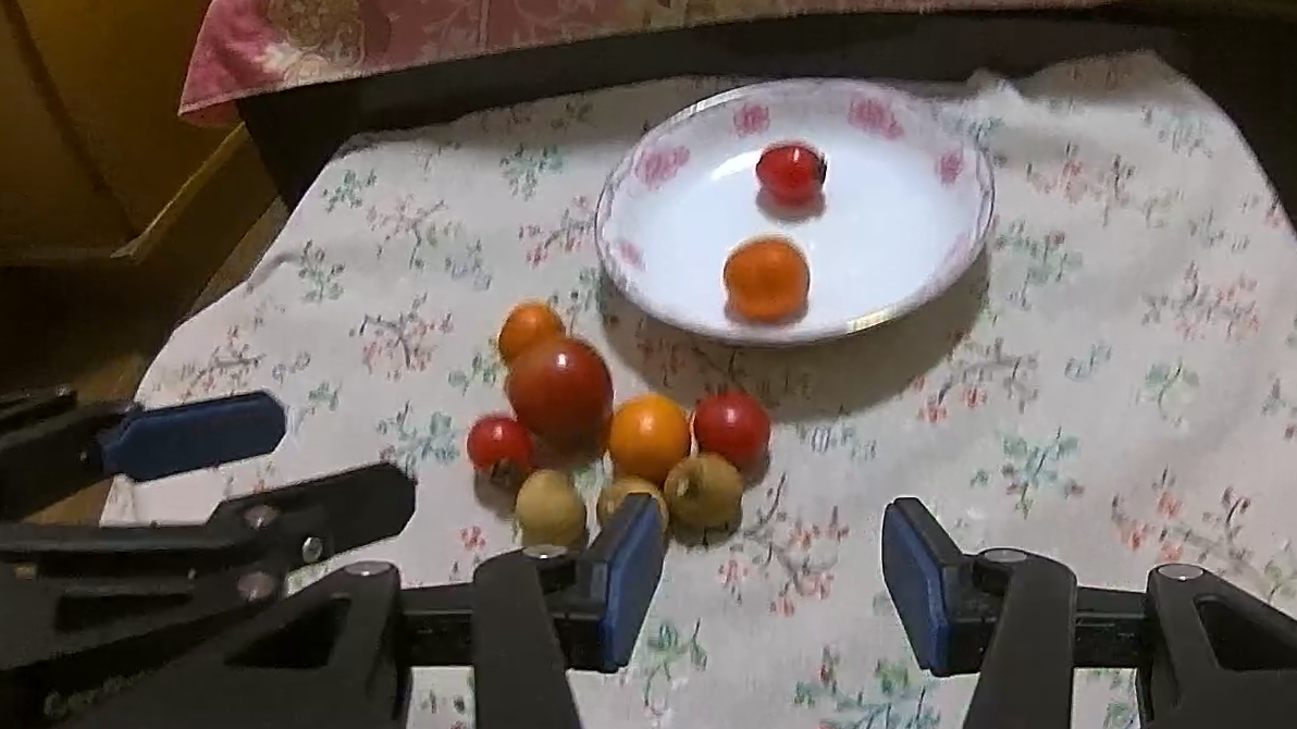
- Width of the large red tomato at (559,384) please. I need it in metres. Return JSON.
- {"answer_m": 0.043}
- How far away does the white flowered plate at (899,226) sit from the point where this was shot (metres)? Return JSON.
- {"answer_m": 0.381}
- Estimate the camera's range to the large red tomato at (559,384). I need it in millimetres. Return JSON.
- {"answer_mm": 308}
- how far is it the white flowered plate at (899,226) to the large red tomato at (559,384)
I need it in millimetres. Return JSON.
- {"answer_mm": 175}
